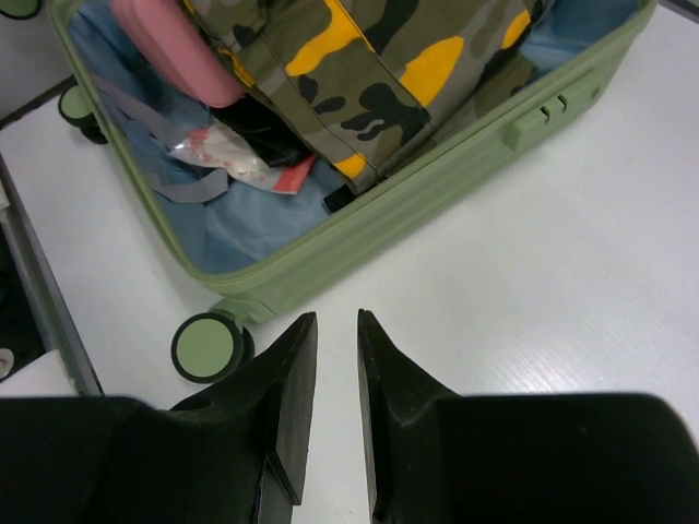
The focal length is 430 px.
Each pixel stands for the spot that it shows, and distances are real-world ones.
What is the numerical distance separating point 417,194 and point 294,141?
0.143 m

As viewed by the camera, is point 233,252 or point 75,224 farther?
point 75,224

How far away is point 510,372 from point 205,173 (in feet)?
1.095

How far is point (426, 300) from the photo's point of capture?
370 mm

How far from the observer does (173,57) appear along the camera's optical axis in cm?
37.5

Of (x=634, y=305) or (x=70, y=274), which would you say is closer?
(x=634, y=305)

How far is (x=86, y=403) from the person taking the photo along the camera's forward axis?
35 mm

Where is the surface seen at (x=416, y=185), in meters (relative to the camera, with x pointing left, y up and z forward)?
(-0.045, 0.056, 0.302)

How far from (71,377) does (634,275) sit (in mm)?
497

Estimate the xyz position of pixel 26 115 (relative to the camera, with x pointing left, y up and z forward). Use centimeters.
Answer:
(41.8, 19.3, 55.0)

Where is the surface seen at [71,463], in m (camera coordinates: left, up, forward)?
(0.021, -0.015, 0.032)

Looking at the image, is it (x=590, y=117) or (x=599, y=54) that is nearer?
(x=599, y=54)

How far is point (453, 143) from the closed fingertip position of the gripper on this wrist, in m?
0.187

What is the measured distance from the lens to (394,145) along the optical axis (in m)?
0.372

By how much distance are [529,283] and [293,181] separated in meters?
0.225

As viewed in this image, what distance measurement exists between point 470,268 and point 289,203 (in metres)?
0.176

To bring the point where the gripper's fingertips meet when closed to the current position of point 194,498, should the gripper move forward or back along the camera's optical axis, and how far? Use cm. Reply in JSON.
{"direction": "back", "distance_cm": 9.5}

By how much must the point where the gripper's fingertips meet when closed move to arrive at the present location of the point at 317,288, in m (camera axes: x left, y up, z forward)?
(0.023, -0.001, 0.213)

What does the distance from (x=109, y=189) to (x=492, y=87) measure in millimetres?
415

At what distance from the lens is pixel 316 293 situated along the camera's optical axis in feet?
1.214

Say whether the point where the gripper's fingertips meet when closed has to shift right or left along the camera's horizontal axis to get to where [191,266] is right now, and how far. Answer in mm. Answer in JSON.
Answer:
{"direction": "left", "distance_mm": 99}

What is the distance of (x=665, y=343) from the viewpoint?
32.9 cm

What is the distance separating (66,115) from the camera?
469 millimetres

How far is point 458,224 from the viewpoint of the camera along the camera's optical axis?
1.296 feet

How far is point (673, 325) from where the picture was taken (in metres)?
0.334
